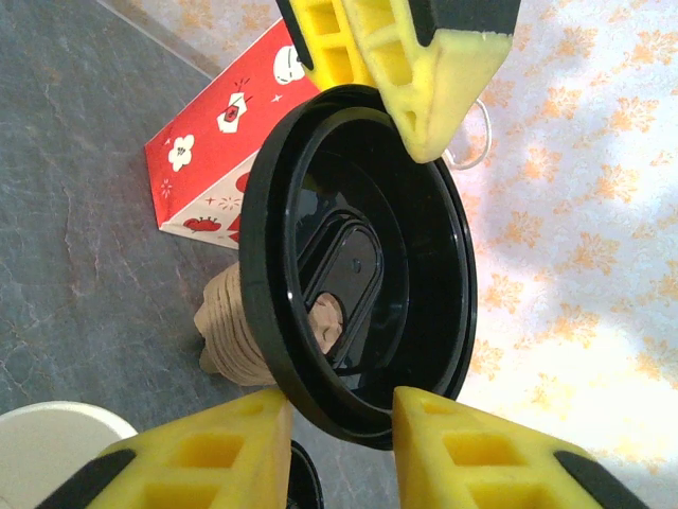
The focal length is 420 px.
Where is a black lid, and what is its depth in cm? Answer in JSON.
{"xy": [346, 220], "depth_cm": 12.5}
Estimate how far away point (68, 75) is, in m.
0.412
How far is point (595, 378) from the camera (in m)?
0.494
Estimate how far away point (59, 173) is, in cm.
35.3
